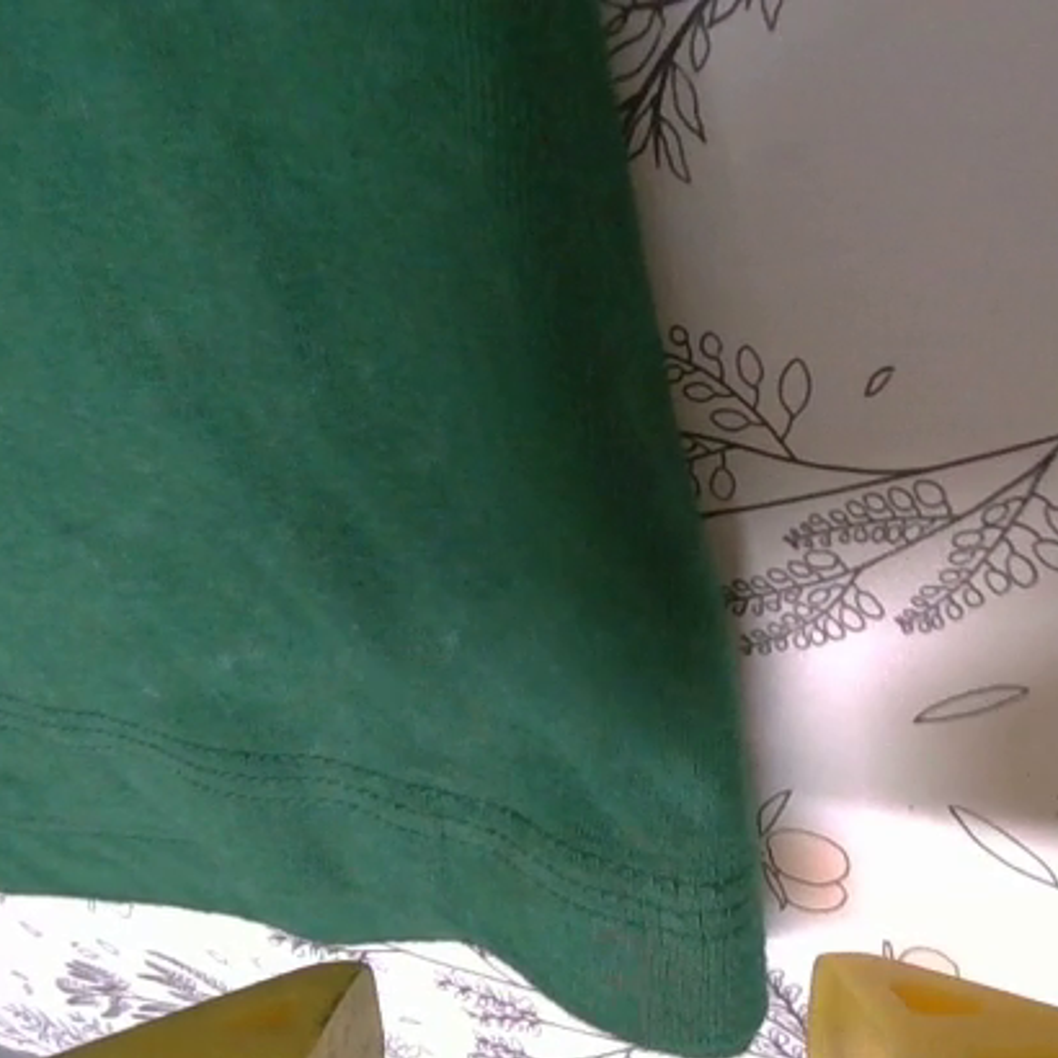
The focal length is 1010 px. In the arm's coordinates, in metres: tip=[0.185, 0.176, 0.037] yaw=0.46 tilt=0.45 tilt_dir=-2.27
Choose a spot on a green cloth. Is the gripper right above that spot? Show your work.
Green cloth: at (228, 540)
Spot straight below the gripper: (671, 842)
Error right in the picture ≈ -0.055 m
Error up in the picture ≈ 0.025 m
Picture right, in the arm's axes = (cos(yaw), sin(yaw)) = (cos(0.46), sin(0.46)) = (0.896, 0.444)
Picture up, in the arm's axes = (-sin(yaw), cos(yaw)) = (-0.444, 0.896)
Move = error right · picture right + error up · picture up = -0.055 · (0.896, 0.444) + 0.025 · (-0.444, 0.896) = (-0.060, -0.002) m
Goal = tip + move = (0.185, 0.176) + (-0.060, -0.002) = (0.125, 0.174) m
Length of the move = √((-0.060)² + (-0.002)²) = 0.060 m
Lined up (within 0.02 m)? 0.060 ≥ 0.02, so no
